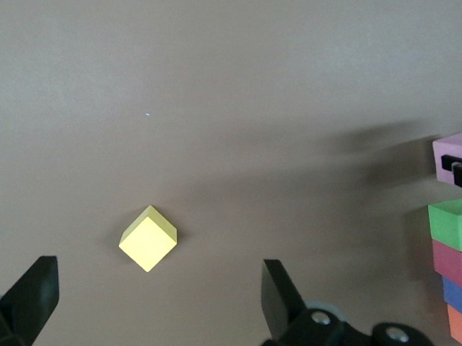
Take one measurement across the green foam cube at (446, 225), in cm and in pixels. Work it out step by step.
Physical span ≈ 6.8 cm
Opposite edges: (446, 201), (446, 244)
Span in the image = 244 − 201 = 43 px
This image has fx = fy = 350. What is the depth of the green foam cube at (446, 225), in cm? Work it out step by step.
Depth = focal length × physical span ÷ span in the image = 350 × 6.8 ÷ 43 = 55.3 cm
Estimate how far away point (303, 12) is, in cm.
53.0
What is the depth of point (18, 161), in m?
0.548
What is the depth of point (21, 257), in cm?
56.8
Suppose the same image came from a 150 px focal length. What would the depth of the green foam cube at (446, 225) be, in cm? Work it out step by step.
Depth = focal length × physical span ÷ span in the image = 150 × 6.8 ÷ 43 = 23.7 cm
